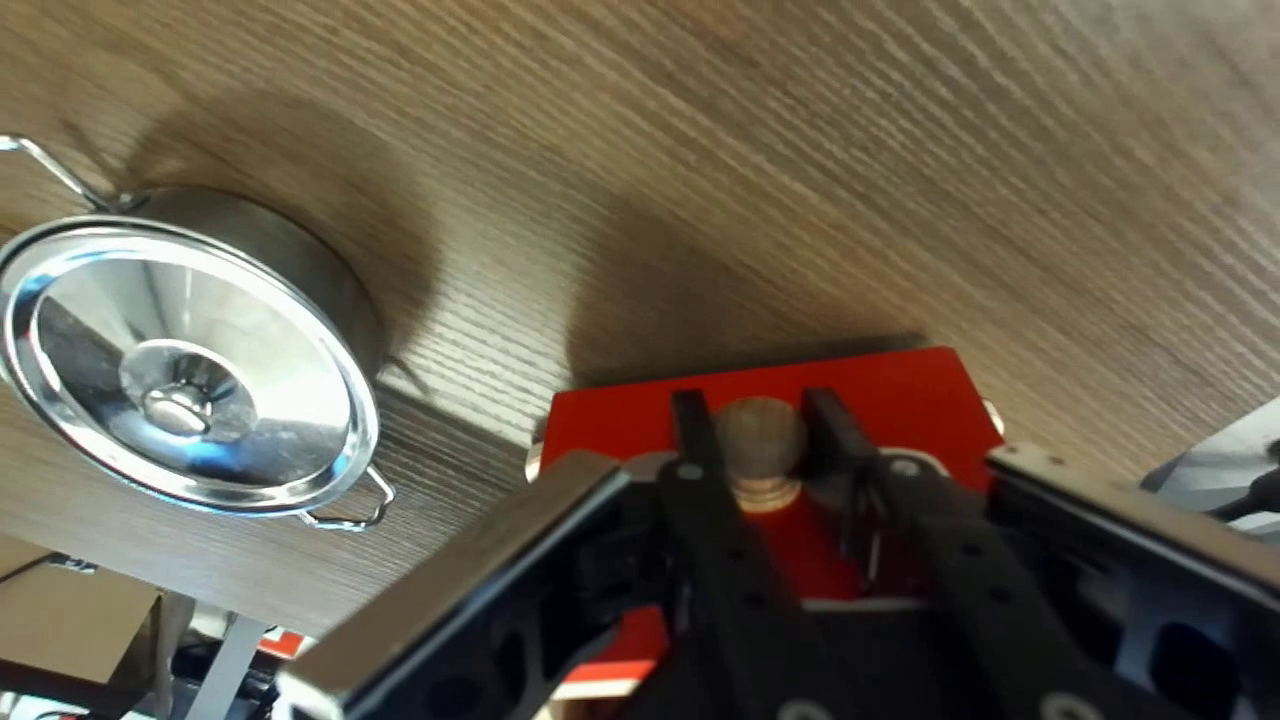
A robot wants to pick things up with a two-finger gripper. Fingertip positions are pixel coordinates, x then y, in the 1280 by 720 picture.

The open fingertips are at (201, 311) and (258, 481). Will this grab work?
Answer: No

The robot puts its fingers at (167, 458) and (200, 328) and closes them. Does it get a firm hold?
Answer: Yes

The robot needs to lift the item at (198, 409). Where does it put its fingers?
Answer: [[161, 347], [198, 446]]

